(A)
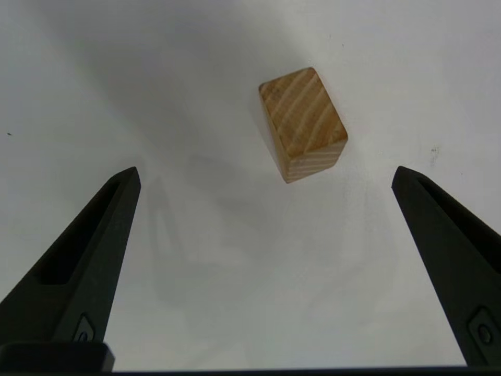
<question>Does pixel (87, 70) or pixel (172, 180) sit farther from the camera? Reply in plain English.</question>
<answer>Given pixel (87, 70) and pixel (172, 180), the farther one from the lens is pixel (172, 180).</answer>
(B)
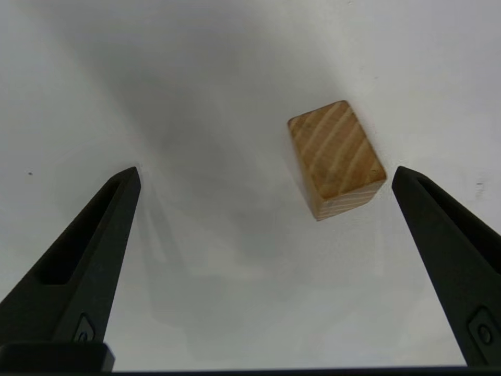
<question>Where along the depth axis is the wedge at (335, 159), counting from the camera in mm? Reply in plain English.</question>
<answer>The estimated depth of the wedge at (335, 159) from the camera is 124mm.</answer>
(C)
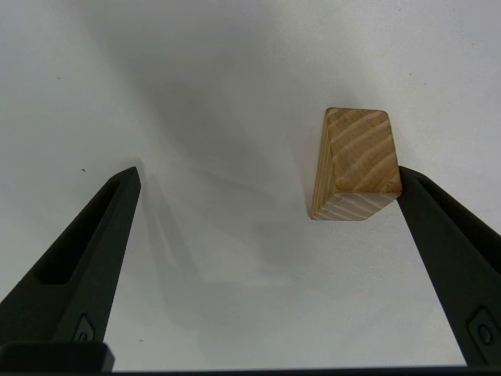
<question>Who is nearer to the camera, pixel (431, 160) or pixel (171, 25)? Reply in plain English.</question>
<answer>Pixel (431, 160) and pixel (171, 25) differ in depth, and the closer of them is pixel (171, 25).</answer>
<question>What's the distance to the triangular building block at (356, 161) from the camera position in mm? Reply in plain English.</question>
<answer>From where the picture was taken, the triangular building block at (356, 161) is about 123mm away.</answer>
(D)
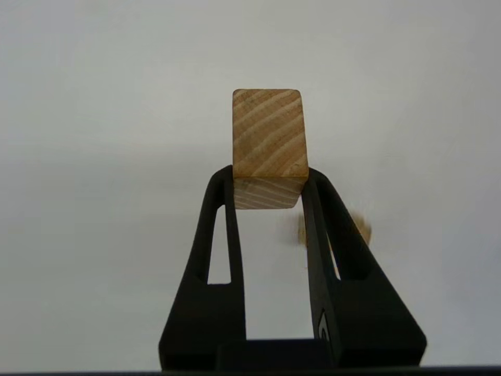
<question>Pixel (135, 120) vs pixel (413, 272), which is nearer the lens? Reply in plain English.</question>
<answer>In this photo, of pixel (135, 120) and pixel (413, 272), the one closer to the camera is pixel (135, 120).</answer>
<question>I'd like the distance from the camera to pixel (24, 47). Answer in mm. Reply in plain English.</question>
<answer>In camera coordinates, pixel (24, 47) has a depth of 294mm.</answer>
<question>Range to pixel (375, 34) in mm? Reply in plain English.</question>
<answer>The camera is separated from pixel (375, 34) by 344mm.</answer>
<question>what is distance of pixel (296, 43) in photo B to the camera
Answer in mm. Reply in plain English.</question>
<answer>Pixel (296, 43) in photo B lies at roughly 120mm from the camera.</answer>
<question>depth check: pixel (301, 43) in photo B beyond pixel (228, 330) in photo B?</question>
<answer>No.</answer>
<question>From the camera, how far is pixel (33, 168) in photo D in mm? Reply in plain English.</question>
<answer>The camera's distance to pixel (33, 168) in photo D comes out to 309mm.</answer>
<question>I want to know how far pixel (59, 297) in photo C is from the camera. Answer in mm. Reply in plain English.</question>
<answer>The camera's distance to pixel (59, 297) in photo C comes out to 69mm.</answer>
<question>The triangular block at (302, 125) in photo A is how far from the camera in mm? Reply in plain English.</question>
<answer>Seen from the camera, the triangular block at (302, 125) in photo A lies at a depth of 134mm.</answer>
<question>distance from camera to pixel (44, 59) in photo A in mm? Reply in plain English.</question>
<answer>The z-distance from the camera to pixel (44, 59) in photo A is 120mm.</answer>
